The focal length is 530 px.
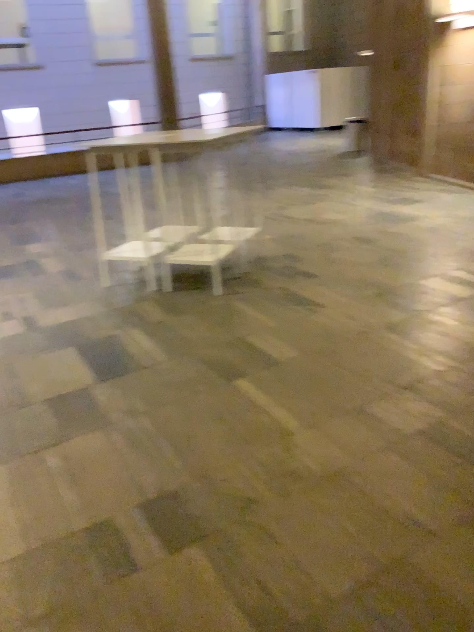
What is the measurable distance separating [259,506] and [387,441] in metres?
0.68

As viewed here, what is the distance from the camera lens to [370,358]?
120 inches

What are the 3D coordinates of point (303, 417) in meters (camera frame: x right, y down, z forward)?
(0.33, 0.52, 2.55)

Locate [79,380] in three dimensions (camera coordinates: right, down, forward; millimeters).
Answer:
(-906, 411, 3037)

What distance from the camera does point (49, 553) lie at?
188cm

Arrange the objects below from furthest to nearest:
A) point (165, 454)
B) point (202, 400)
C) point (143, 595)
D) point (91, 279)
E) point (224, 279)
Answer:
point (91, 279)
point (224, 279)
point (202, 400)
point (165, 454)
point (143, 595)

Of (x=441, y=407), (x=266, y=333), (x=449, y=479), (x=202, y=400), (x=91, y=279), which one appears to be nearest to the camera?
(x=449, y=479)

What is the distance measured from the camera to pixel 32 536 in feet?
6.43

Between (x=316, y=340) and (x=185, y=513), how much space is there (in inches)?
62.4

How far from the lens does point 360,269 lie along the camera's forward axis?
4.46m

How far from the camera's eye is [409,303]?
3.75 m

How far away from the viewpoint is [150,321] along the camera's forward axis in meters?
3.79

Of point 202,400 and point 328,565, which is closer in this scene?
point 328,565

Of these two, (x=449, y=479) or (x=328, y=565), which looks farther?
(x=449, y=479)

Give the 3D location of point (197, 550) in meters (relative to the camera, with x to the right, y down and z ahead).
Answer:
(-0.13, 0.85, 1.84)

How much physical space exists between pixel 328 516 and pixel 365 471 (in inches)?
11.8

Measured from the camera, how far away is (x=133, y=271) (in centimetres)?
489

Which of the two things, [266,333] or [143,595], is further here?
[266,333]

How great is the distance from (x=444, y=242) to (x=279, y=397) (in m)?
3.00

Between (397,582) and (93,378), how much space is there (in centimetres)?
199

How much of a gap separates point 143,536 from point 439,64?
7.76ft

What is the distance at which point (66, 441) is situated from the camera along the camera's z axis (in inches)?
98.1

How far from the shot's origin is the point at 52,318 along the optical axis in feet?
13.0
